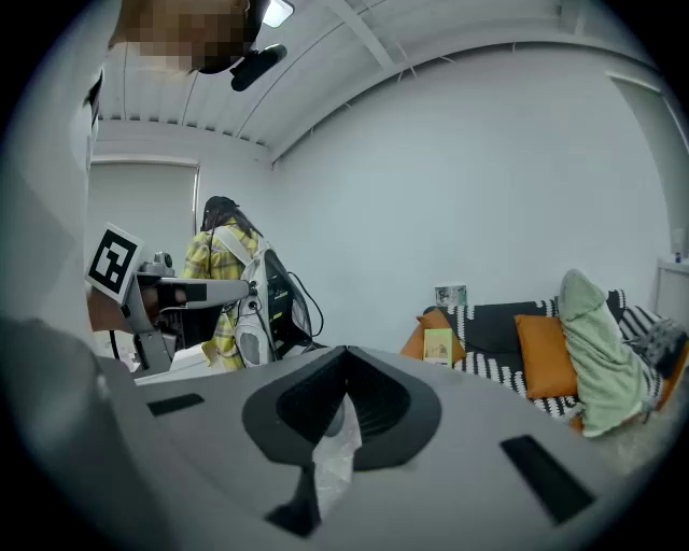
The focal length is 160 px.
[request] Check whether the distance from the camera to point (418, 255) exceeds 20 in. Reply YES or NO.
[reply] YES.
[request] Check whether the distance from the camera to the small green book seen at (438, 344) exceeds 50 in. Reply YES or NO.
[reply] NO.
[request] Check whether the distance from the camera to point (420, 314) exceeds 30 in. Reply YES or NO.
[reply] YES.
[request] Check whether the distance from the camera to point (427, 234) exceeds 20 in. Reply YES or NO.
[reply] YES.
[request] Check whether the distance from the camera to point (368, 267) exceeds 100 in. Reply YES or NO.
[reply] NO.
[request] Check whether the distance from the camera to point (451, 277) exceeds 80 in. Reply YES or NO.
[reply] NO.
